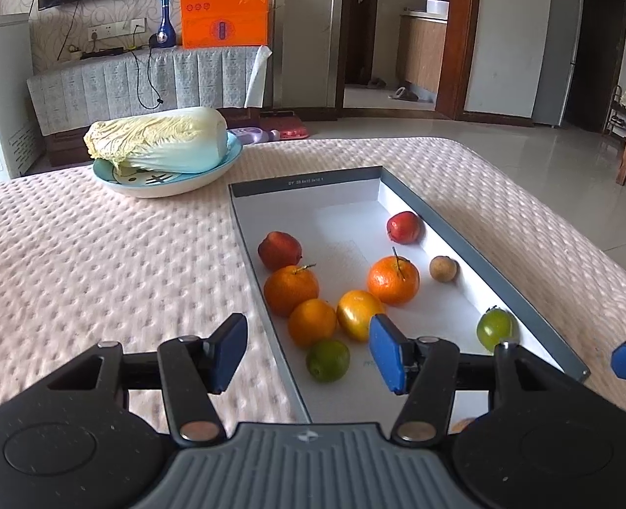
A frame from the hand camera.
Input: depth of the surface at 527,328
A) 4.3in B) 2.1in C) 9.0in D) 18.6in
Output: C) 9.0in
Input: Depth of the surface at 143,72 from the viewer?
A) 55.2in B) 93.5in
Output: A) 55.2in
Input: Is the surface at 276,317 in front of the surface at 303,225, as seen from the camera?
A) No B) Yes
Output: B) Yes
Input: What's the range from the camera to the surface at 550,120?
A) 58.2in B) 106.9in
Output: B) 106.9in
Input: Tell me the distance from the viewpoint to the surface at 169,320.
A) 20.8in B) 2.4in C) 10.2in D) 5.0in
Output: C) 10.2in
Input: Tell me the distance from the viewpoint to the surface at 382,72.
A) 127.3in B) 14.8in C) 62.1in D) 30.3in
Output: A) 127.3in
